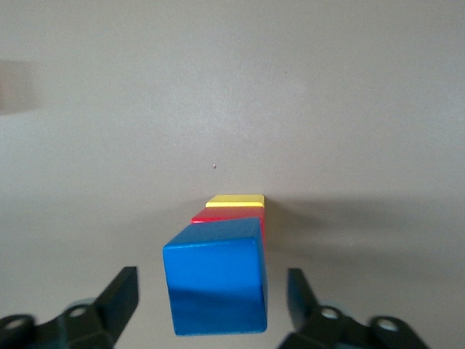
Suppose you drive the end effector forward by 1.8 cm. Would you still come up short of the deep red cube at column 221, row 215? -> Yes.
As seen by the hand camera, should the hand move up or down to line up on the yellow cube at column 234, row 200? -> Up.
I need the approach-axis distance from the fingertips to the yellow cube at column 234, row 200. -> About 8.9 cm.
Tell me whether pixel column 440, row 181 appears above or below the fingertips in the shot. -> Above.
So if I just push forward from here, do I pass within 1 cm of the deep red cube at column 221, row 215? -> No.
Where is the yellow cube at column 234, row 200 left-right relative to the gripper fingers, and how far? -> 1.2 cm to the right.
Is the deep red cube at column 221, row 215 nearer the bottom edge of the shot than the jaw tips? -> No.
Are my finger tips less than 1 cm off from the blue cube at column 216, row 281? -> No.
